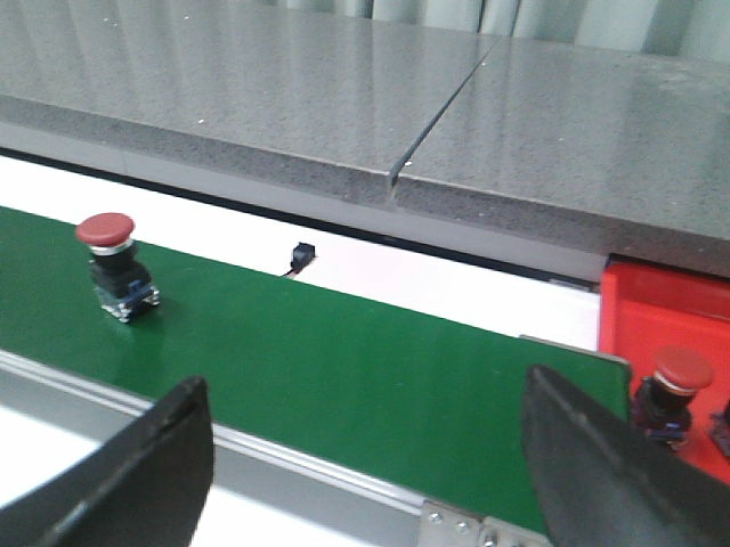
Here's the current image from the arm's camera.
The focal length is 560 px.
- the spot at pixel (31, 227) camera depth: 52.5 cm
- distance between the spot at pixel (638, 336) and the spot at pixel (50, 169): 74.0 cm
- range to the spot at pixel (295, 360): 39.3 cm
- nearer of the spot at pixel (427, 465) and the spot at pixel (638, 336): the spot at pixel (427, 465)
